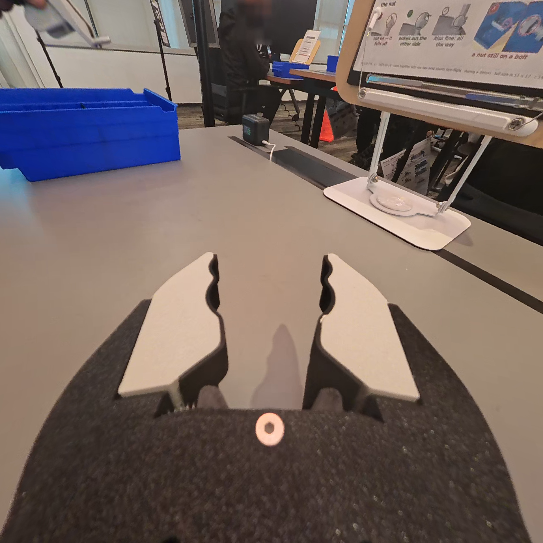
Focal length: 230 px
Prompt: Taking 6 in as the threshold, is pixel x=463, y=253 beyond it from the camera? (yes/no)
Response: Yes.

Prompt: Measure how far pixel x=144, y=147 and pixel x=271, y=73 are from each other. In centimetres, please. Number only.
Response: 247.2

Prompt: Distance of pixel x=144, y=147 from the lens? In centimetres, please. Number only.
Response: 45.5

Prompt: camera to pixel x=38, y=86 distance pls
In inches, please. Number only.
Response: 129.5

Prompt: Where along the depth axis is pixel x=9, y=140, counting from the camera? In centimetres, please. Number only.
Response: 34.2

